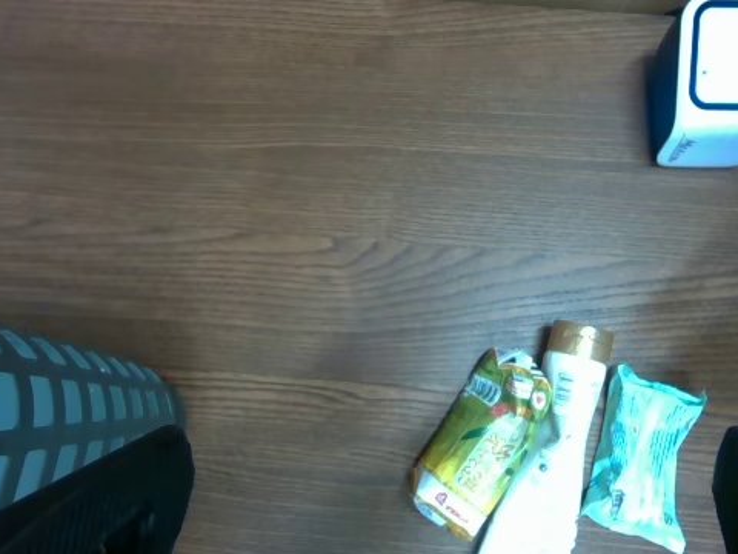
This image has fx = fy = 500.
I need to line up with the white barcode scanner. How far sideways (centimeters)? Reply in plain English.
I'd say 21.8 centimetres to the right.

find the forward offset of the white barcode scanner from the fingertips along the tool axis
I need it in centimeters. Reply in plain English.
It's 36.2 centimetres.

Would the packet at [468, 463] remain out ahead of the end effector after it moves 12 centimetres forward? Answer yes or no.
Yes

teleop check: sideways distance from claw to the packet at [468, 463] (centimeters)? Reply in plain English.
Just about 1.6 centimetres to the right.

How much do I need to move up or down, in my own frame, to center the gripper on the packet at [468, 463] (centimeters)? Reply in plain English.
20.6 centimetres down in the wrist view.

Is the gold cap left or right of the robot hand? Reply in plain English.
Right, I think.

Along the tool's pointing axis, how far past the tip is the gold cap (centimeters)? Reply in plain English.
Roughly 24.8 centimetres ahead of the tips.

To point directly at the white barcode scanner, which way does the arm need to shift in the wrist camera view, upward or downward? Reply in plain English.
Go up to aim at the white barcode scanner.

